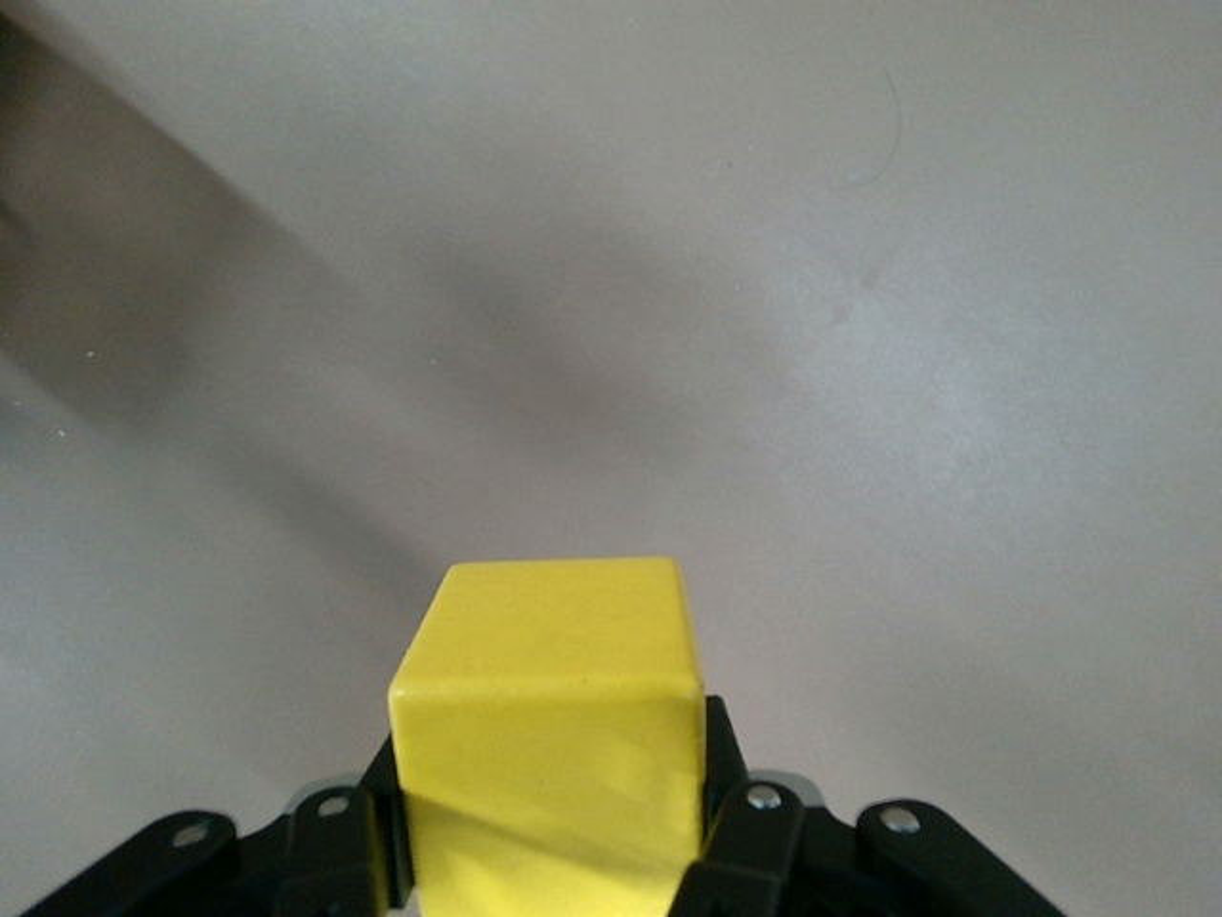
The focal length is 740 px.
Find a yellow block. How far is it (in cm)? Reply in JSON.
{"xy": [548, 692], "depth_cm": 11.7}
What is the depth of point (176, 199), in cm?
39.6
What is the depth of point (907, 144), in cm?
34.0
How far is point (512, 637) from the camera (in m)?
0.132
